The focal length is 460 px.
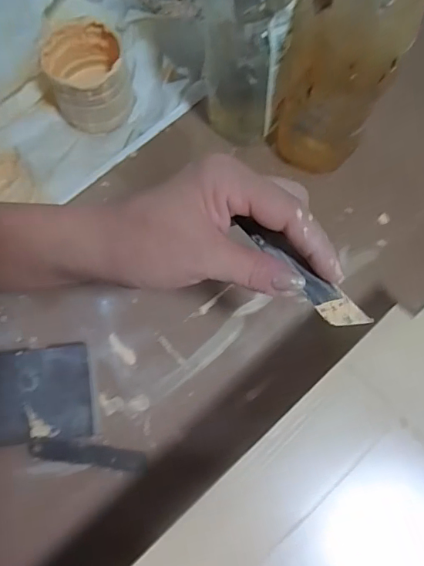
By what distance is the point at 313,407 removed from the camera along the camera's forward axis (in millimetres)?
266

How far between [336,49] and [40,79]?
0.277 m

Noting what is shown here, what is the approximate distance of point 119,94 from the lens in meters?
0.430

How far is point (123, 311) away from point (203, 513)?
18.3 centimetres

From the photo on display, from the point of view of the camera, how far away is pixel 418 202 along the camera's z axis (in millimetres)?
409

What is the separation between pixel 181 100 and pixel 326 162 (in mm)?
149

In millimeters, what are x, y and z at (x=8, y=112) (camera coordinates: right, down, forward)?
(-195, -158, 454)

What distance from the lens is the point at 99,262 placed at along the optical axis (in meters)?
0.244

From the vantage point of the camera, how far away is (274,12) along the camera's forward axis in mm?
322

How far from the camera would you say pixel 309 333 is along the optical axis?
0.369 metres

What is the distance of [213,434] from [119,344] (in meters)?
0.105

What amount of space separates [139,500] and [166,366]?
0.104m

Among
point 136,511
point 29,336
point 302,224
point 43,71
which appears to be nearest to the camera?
point 302,224

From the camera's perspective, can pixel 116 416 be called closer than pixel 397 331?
No

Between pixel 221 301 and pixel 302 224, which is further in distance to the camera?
pixel 221 301

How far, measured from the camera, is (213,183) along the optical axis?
9.20 inches

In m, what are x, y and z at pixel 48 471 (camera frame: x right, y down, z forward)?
(-0.127, 0.148, 0.337)

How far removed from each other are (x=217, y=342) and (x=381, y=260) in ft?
0.517

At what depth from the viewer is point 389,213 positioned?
408 mm

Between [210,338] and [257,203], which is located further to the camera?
[210,338]

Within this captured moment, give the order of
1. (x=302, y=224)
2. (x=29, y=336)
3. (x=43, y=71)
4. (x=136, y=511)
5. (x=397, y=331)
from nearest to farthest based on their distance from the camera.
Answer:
(x=302, y=224), (x=397, y=331), (x=136, y=511), (x=29, y=336), (x=43, y=71)

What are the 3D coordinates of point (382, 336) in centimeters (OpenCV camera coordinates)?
(10.6, 3.6, 28.3)

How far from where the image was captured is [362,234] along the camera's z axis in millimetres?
402
